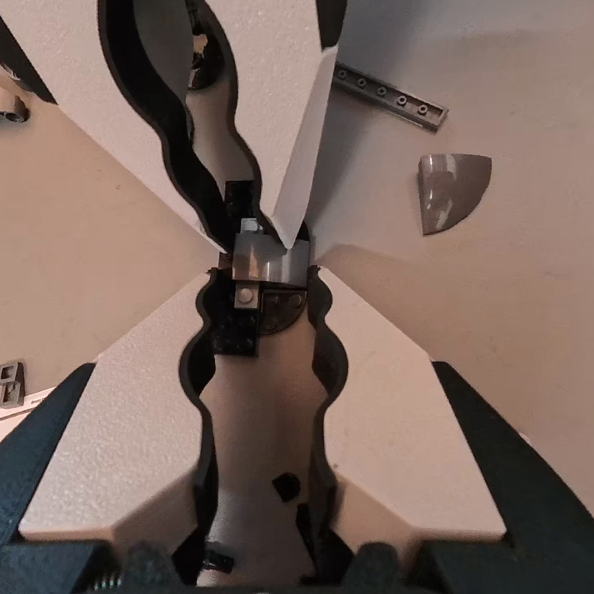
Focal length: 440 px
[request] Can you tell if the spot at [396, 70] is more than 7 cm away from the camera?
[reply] Yes
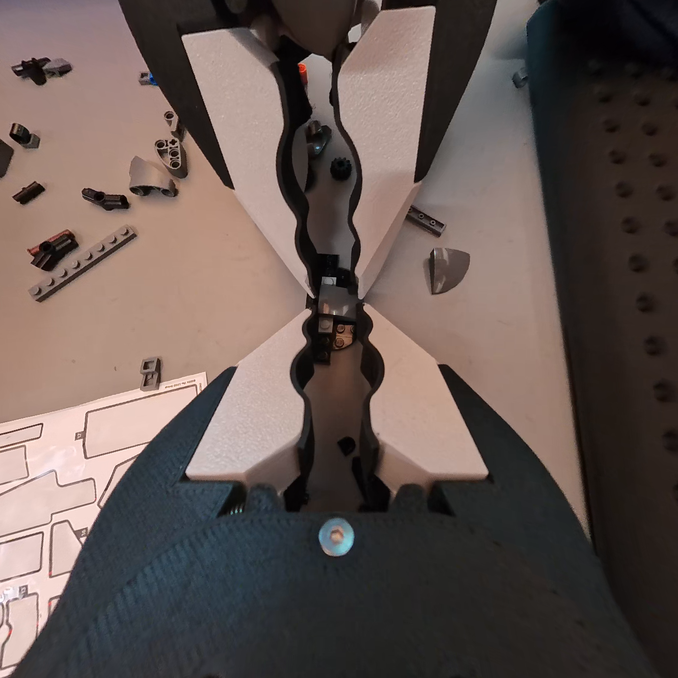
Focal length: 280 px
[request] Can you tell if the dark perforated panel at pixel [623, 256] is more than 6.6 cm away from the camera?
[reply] Yes
